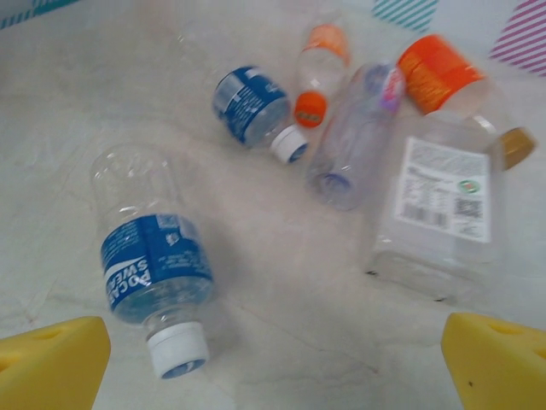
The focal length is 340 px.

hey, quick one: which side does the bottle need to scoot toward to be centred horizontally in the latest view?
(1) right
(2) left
1
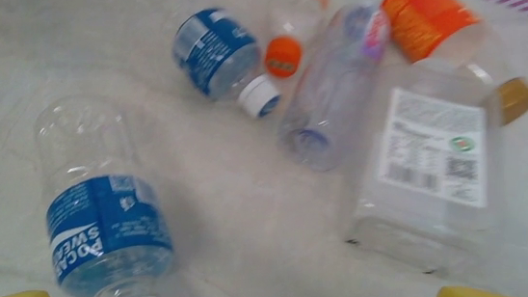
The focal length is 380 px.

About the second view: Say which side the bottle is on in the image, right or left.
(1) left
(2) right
1
